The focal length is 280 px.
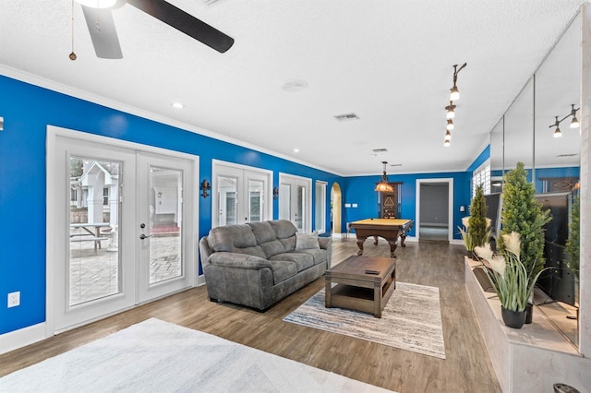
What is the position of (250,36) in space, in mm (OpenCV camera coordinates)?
(-321, -1147, 1972)

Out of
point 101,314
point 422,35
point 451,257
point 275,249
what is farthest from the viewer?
point 451,257

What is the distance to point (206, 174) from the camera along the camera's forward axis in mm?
4609

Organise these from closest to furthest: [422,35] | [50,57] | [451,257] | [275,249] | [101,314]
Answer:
[422,35] < [50,57] < [101,314] < [275,249] < [451,257]

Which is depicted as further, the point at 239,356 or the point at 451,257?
the point at 451,257

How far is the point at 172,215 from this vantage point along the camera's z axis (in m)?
4.11

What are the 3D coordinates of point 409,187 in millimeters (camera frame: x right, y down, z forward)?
(4172, -321, 10078)

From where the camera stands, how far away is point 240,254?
3.75 meters

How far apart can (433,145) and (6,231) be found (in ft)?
21.0

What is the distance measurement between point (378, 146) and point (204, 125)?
350cm

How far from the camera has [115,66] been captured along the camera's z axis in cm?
246

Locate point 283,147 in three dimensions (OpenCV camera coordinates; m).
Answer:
(-0.25, -1.06, 5.92)

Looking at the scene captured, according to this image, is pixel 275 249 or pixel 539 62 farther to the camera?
pixel 275 249

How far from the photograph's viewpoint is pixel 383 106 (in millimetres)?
3436

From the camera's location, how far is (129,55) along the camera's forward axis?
2250 mm

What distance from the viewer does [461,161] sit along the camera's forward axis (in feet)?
25.1

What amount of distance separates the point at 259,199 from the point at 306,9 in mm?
4676

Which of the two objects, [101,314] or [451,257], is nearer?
[101,314]

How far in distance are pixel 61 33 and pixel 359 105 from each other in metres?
2.86

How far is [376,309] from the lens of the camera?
3.18m

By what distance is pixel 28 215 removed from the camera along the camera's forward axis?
8.64 feet

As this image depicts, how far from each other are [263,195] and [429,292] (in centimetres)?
373

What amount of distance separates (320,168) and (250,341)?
6.94 m
